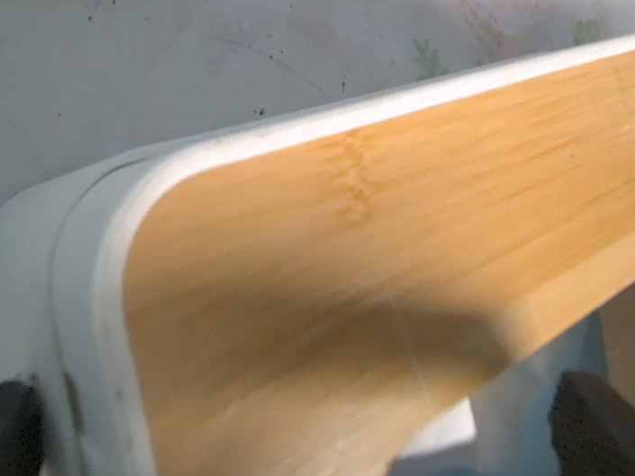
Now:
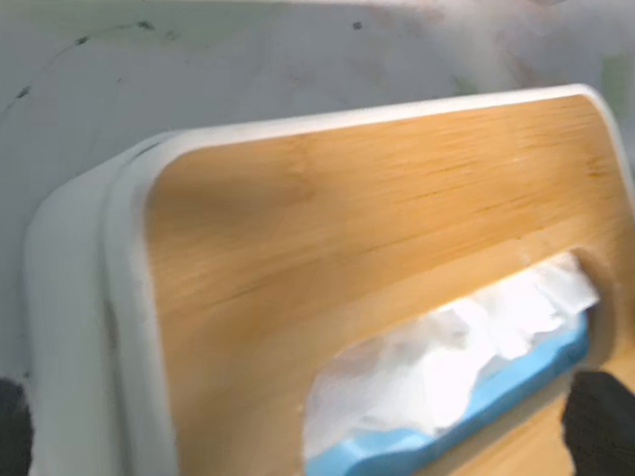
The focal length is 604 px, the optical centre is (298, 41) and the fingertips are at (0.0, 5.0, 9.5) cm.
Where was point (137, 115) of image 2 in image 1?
[21, 85]
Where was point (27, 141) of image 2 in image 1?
out of view
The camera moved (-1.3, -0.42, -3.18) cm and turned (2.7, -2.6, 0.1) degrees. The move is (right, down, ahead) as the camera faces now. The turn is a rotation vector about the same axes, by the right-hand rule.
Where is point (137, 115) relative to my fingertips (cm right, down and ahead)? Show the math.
Match in image 1: (21, 85)
Lens distortion: small
Corrected for the turn = (21, 85) rotated by (-2.7, 2.6, -0.1) degrees = (52, 113)
Disparity in x = 52 − 137 = -85 px
Pixels from centre = 52 − 298 = -246 px
Depth = (focal length × move right − pixels from centre × move ahead) / disparity = (604 × (-1.3) − (-246) × (-3.18)) / (-85) = (-785.2 − 782.28) / (-85) = -1567.48 / (-85) = 18.4 cm
Right of the camera ≈ -4.9 cm
Down from the camera ≈ 2.1 cm
Offset = (right, down, depth) − fingertips = (-4.9, 2.1, 18.4) − (0.0, 5.0, 9.5) = (-4.9, -2.9, 8.9) cm
If I closed now, would that point be between the fingertips? no
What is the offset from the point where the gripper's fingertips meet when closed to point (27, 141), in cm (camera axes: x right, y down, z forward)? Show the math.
Match in image 1: out of view, so can't triangulate
Depth ≈ 16.2 cm
Right of the camera ≈ -7.2 cm
Down from the camera ≈ 2.5 cm
Offset = (right, down, depth) − fingertips = (-7.2, 2.5, 16.2) − (0.0, 5.0, 9.5) = (-7.2, -2.5, 6.7) cm
If I closed now, would that point be between the fingertips? no
